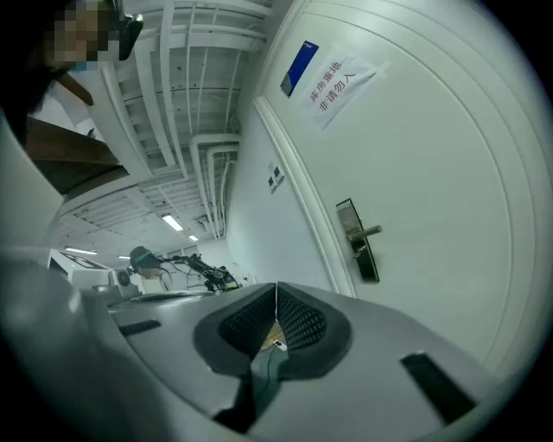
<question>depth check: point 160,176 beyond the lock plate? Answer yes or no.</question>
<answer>yes</answer>
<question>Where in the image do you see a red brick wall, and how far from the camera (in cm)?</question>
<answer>I can't spot any red brick wall.</answer>
